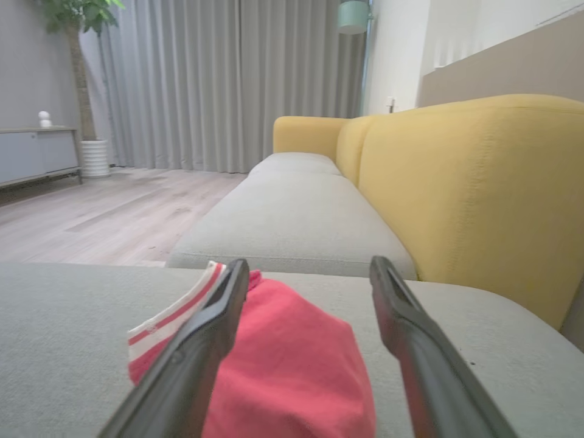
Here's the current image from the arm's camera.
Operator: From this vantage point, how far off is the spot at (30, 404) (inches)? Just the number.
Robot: 8.8
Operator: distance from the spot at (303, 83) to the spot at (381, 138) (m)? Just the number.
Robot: 2.566
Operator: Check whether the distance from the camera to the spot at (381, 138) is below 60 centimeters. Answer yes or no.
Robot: no
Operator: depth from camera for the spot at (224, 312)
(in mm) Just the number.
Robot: 82
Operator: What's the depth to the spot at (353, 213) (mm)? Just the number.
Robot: 859
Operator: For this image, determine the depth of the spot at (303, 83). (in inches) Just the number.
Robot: 136.0
